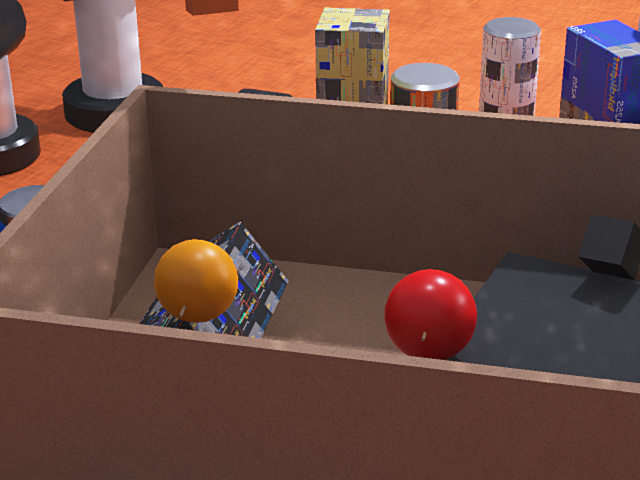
Next: depth of the point at x=303, y=90 minus depth of the cube near x=611, y=247. [centimetres] Use a full sentence. -> Along the optical axis, the point at x=303, y=90 is offset behind the cube near x=611, y=247 by 57.8 cm.
Next: depth of the point at x=490, y=67 minus depth of the point at x=491, y=303. [centimetres] Use a full sentence. -> Along the optical axis, the point at x=490, y=67 is offset behind the point at x=491, y=303 by 42.6 cm.
Next: depth of the point at x=194, y=231 minus depth of the point at x=415, y=443. [centimetres] Use a full sentence. -> Along the optical axis, the point at x=194, y=231 is offset behind the point at x=415, y=443 by 42.9 cm.
Next: depth of the can near x=509, y=66 minus depth of the point at x=320, y=333. [centimetres] Use a full sentence. -> Along the optical axis, the can near x=509, y=66 is offset behind the point at x=320, y=333 by 33.3 cm.
I want to know how far the point at x=201, y=478 is from the camera. [centimetres] Use a full sentence. -> Measured from the camera, the point at x=201, y=478 is 85.8 cm away.
What is the true 3D distance from the cube near x=611, y=247 to the can near x=509, y=66 in centimetres? Use a full sentence. -> Between the cube near x=611, y=247 and the can near x=509, y=66, the distance is 46.1 cm.
